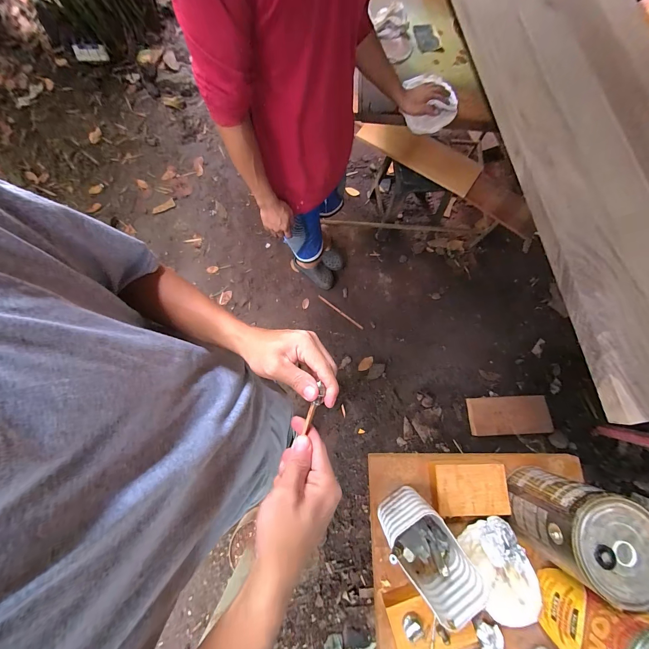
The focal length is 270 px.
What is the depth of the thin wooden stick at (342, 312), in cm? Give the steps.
Edge pixels: (318, 296), (363, 329)
Actual size ~ 31.7 cm
Size in pixels = sqrt((363 - 318)**2 + (329 - 296)**2) = 56 px
Distance from the camera = focal length * actual size / size in pixels = 270 * 31.7 / 56 = 152.8 cm
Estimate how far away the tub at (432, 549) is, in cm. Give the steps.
Edge pixels: (383, 499), (477, 616)
Actual size ~ 29.5 cm
Size in pixels = sqrt((477 - 383)**2 + (616 - 499)**2) = 150 px
Distance from the camera = focal length * actual size / size in pixels = 270 * 29.5 / 150 = 53.1 cm
